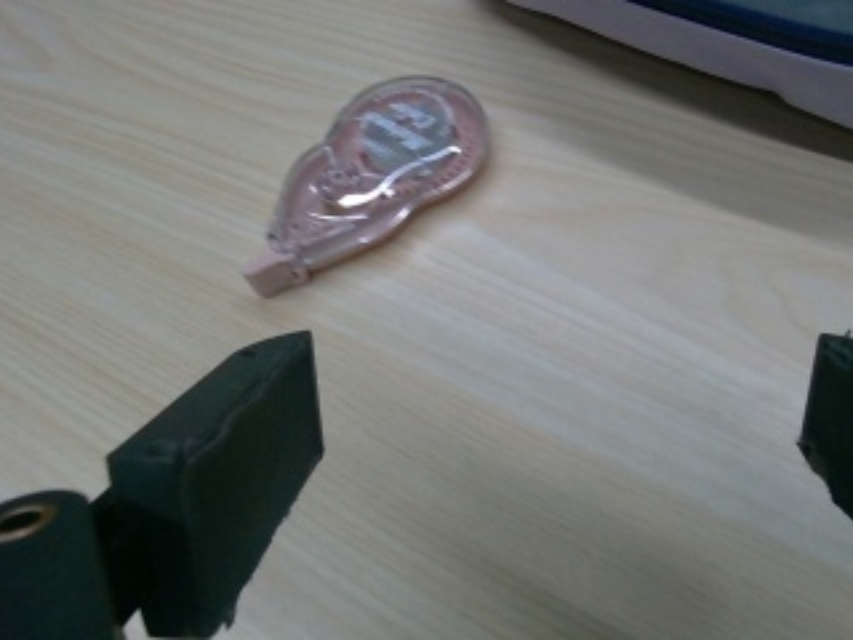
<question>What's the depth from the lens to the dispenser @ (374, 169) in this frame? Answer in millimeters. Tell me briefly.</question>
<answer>The dispenser @ (374, 169) appears at a camera distance of 185 millimeters.</answer>
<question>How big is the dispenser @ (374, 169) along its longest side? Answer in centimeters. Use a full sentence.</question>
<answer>Based on the photo, the length of the dispenser @ (374, 169) is estimated at 8 centimeters.</answer>
